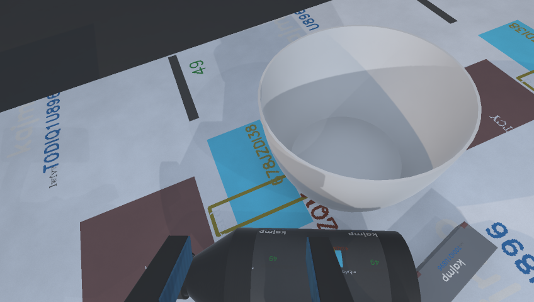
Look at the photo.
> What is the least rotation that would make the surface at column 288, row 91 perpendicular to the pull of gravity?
80 deg
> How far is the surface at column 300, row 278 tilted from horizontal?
5 deg
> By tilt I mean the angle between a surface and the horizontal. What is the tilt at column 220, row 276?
34 deg
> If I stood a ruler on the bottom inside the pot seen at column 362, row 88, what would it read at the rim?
92 millimeters
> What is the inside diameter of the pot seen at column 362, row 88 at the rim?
139 millimeters
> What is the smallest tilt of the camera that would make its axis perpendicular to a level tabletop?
33 deg
